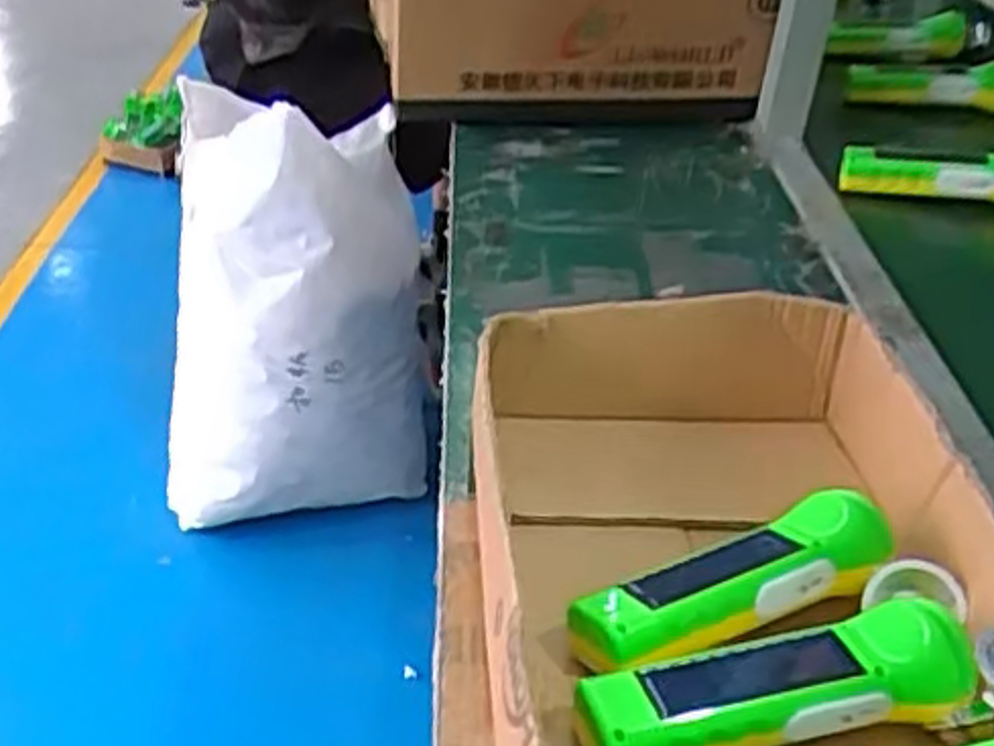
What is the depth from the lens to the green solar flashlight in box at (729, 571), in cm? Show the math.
Edges: (574, 658), (886, 517)
True size across the line of sight ≈ 16.3 cm
Size in the image = sqrt((886 - 574)^2 + (658 - 517)^2) = 342 px
Focal length ≈ 1140 px
Distance = focal length * true size / size in the image = 1140 * 16.3 / 342 = 54.3 cm
